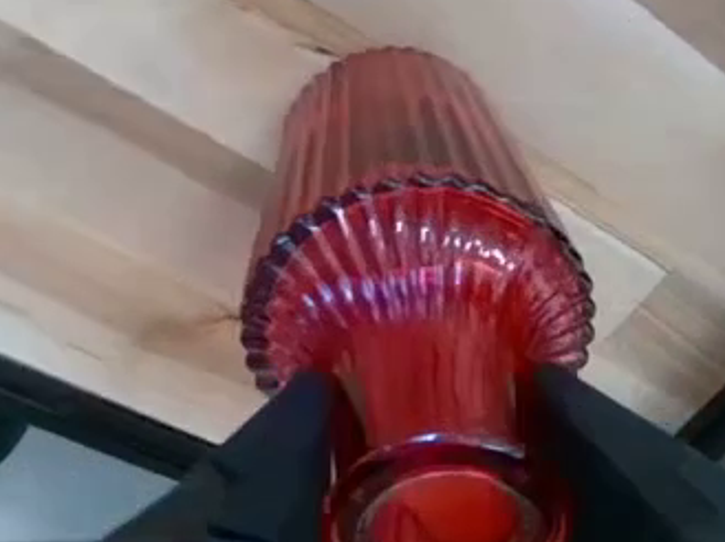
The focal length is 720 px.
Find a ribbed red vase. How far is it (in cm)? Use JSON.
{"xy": [419, 287], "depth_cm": 10.2}
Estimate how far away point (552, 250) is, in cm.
10.9
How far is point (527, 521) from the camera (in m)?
0.086
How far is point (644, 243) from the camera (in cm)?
21.9
